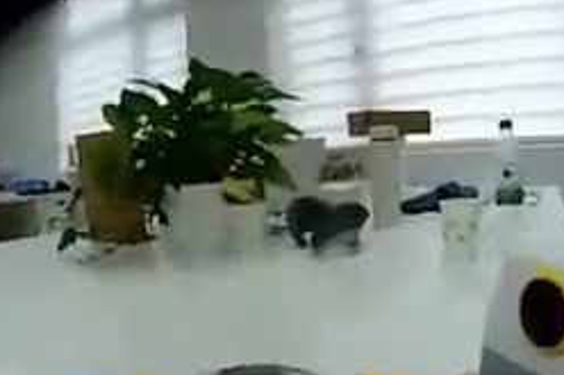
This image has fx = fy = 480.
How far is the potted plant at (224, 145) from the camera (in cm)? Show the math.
True span ≈ 29.8 cm
Edges: (135, 183), (284, 120)
Apparent span = sqrt((284 - 135)^2 + (183 - 120)^2) = 162 px
Distance = focal length * true span / apparent span = 480 * 29.8 / 162 = 88.3 cm
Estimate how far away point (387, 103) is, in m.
2.357
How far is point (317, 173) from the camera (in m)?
1.436
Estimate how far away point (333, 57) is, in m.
2.508
